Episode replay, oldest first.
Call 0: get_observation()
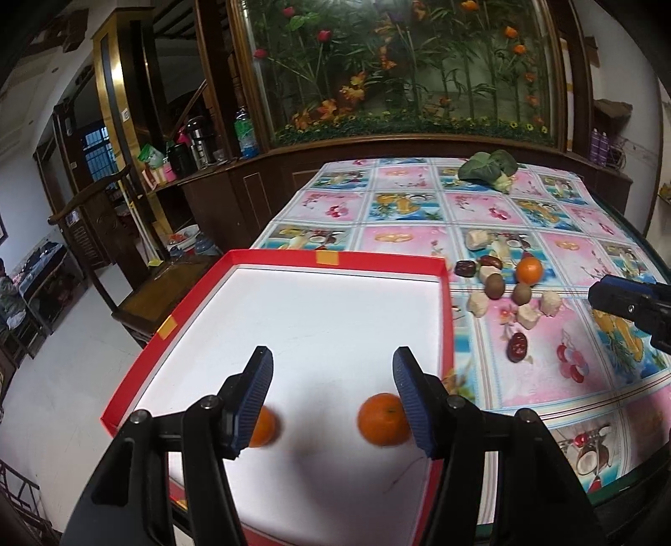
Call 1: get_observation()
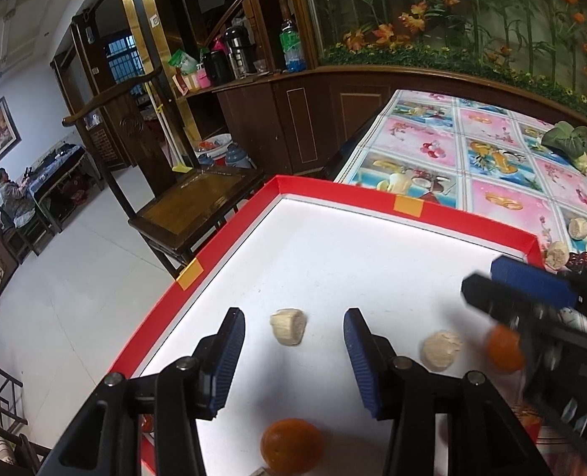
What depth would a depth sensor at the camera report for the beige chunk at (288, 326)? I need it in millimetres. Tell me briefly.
Roughly 146mm.
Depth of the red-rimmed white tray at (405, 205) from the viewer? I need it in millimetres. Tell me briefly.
I'd say 208mm.
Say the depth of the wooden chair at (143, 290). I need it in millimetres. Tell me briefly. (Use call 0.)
Looks like 888mm.
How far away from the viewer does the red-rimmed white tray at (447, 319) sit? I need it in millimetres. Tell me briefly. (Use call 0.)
Estimated at 196mm.
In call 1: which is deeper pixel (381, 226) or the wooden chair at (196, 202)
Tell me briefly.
Probably the wooden chair at (196, 202).
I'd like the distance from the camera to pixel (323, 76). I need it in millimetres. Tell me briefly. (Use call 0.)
Roughly 1074mm.
